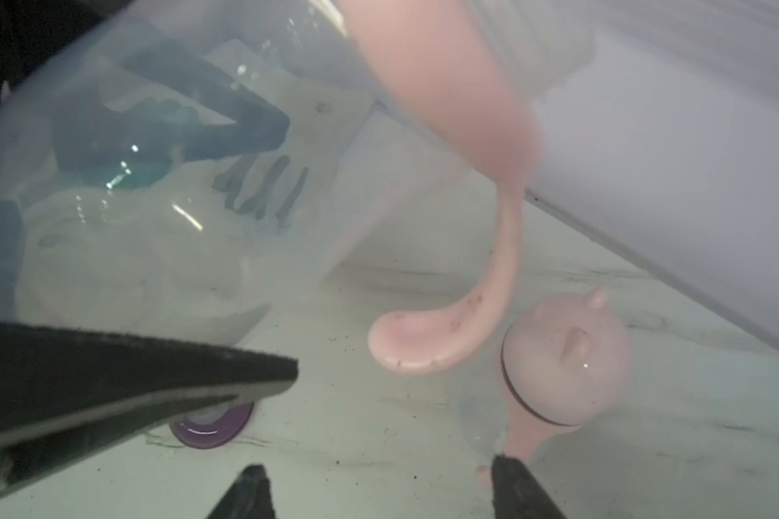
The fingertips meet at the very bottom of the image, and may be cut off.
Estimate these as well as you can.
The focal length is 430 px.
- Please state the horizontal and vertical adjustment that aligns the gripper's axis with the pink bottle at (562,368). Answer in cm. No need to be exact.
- right: 10 centimetres and down: 7 centimetres
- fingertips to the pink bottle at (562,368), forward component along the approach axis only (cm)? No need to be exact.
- roughly 12 centimetres
